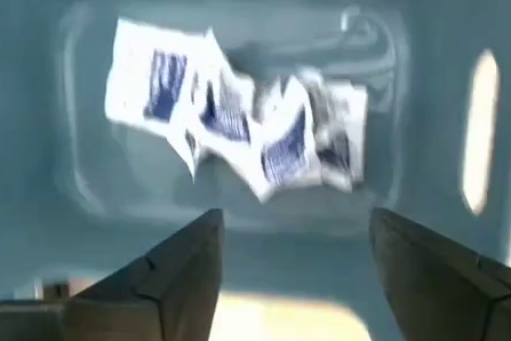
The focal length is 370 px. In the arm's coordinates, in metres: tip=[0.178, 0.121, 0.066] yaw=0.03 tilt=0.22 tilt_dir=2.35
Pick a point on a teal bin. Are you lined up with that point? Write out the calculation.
Teal bin: at (41, 191)
Going straight down, the gripper lands at: (302, 181)
Gap right in the image ≈ -0.134 m
Gap up in the image ≈ -0.014 m
Image right, in the arm's axes = (cos(yaw), sin(yaw)) = (cos(0.03), sin(0.03)) = (1.000, 0.030)
Image up, in the arm's axes = (-sin(yaw), cos(yaw)) = (-0.030, 1.000)
Move = gap right × image right + gap up × image up = -0.134 × (1.000, 0.030) + (-0.014) × (-0.030, 1.000) = (-0.134, -0.018) m
Target = tip + move = (0.178, 0.121) + (-0.134, -0.018) = (0.044, 0.103) m
Length of the move = √((-0.134)² + (-0.018)²) = 0.135 m
Lined up (within 0.02 m)? 0.135 ≥ 0.02, so no
